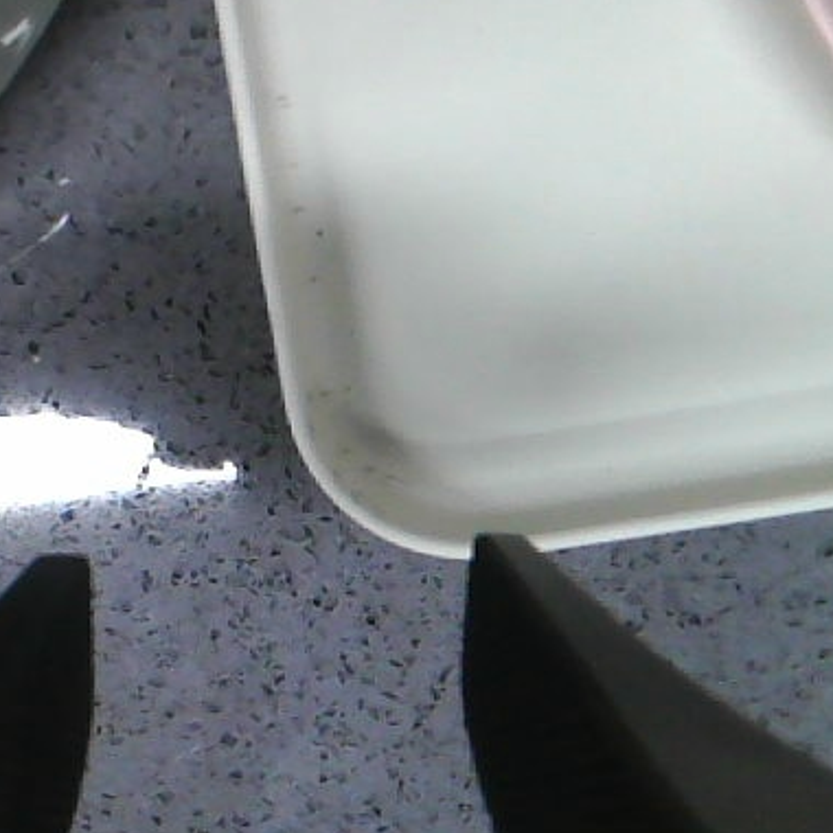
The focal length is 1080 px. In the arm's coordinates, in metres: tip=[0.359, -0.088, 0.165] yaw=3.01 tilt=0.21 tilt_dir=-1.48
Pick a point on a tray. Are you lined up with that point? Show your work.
Tray: pixel (612, 279)
Spot straight below the gripper: (284, 441)
Offset right in the picture ≈ 0.059 m
Offset up in the picture ≈ 0.029 m
Picture right, in the arm's axes = (cos(yaw), sin(yaw)) = (cos(3.01), sin(3.01)) = (-0.991, 0.131)
Picture up, in the arm's axes = (-sin(yaw), cos(yaw)) = (-0.131, -0.991)
Move = offset right * picture right + offset up * picture up = 0.059 * (-0.991, 0.131) + 0.029 * (-0.131, -0.991) = (-0.062, -0.021) m
New position = tip + move = (0.359, -0.088) + (-0.062, -0.021) = (0.297, -0.109) m
Distance to move = sqrt((-0.062)^2 + (-0.021)^2) = 0.065 m
Lined up (within 0.02 m)? 0.065 >= 0.02, so no
